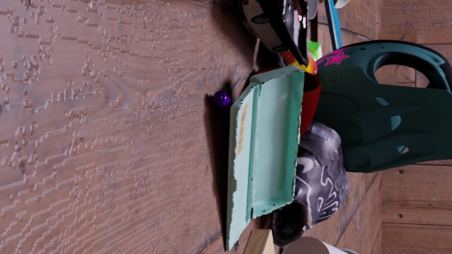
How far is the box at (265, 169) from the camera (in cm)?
84.2
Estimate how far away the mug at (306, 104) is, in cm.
94.5
